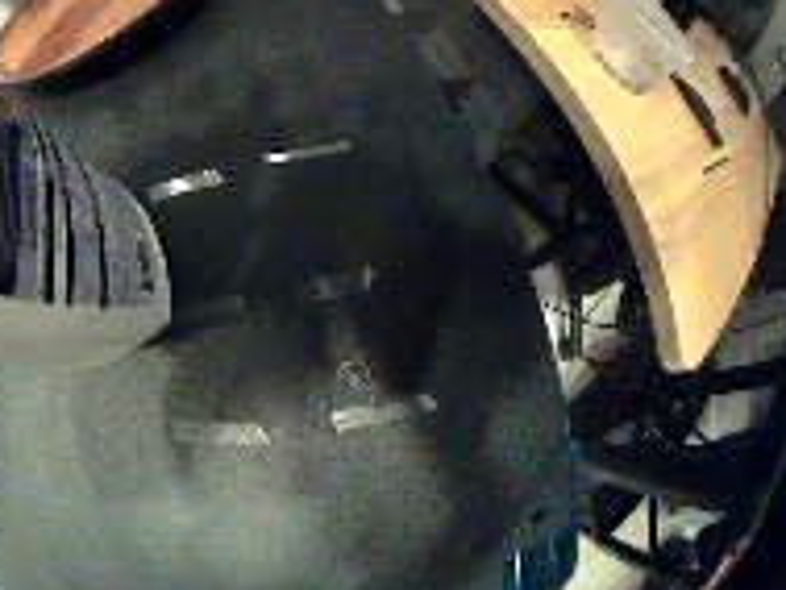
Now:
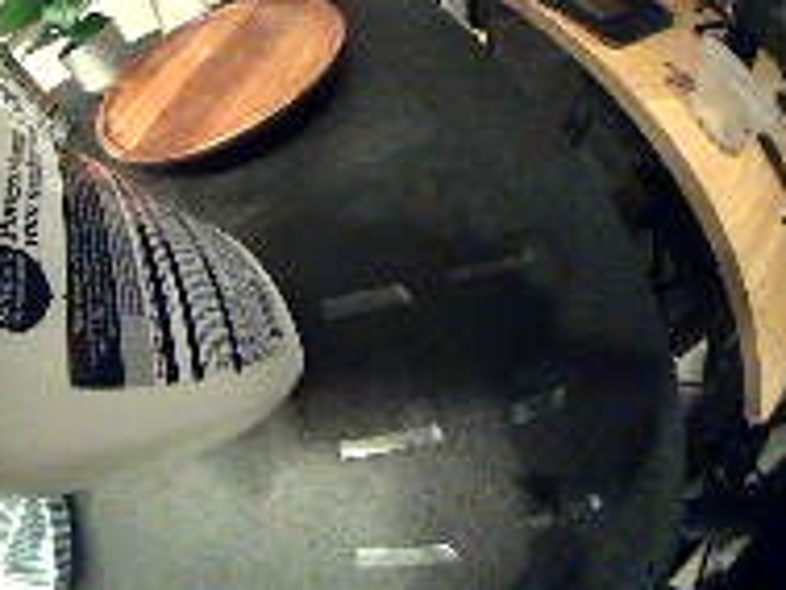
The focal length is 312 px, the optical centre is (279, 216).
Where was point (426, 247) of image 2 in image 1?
[251, 131]
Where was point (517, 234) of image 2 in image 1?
[343, 119]
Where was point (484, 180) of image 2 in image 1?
[319, 75]
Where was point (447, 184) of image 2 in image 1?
[281, 79]
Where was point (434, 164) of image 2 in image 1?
[274, 62]
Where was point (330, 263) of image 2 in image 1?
[166, 150]
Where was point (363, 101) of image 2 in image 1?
[224, 14]
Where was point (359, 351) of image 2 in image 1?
[182, 222]
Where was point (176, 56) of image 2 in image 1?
out of view
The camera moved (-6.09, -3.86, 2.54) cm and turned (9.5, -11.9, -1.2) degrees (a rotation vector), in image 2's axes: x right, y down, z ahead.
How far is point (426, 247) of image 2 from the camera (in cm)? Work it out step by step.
Same point in image 1: (251, 131)
Lens distortion: too large to triangulate
Depth ≈ 16.9 cm
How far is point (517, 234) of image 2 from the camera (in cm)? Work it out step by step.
Same point in image 1: (343, 119)
Lens distortion: too large to triangulate
Depth ≈ 15.4 cm
